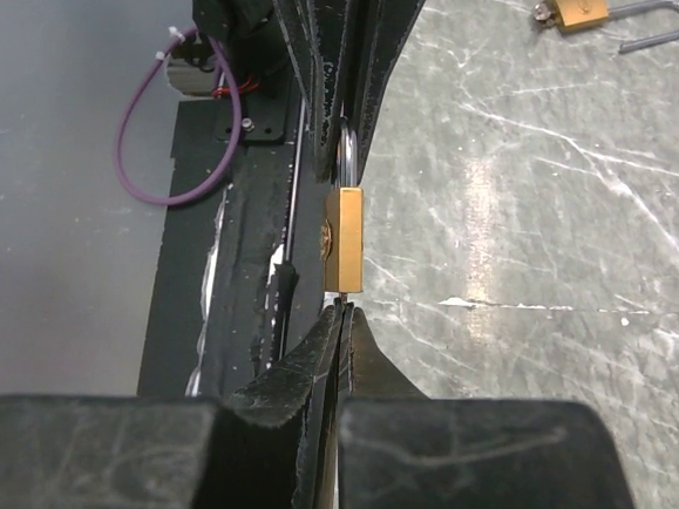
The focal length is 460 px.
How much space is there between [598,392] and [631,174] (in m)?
0.199

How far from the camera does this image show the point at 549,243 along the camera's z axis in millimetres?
398

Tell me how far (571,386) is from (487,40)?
34.4cm

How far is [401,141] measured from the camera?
17.53 inches

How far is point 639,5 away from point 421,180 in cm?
29.1

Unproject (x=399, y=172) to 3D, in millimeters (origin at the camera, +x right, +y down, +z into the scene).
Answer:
(57, -77, 436)

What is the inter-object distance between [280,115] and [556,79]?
0.274 meters

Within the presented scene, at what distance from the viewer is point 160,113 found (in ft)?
1.594

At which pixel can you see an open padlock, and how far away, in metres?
[581,6], 0.445 metres

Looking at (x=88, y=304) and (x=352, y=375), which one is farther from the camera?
(x=88, y=304)

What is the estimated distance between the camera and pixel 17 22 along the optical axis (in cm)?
54.8

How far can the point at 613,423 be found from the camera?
0.350m

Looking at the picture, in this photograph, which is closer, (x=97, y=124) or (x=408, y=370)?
(x=408, y=370)

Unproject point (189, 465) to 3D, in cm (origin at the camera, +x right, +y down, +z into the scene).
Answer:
(-1.0, 1.4, 3.1)

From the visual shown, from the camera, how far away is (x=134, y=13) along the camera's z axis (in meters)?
0.530

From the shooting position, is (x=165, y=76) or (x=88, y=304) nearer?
(x=88, y=304)

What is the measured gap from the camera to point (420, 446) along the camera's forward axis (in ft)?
0.102

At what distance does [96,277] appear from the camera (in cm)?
44.1
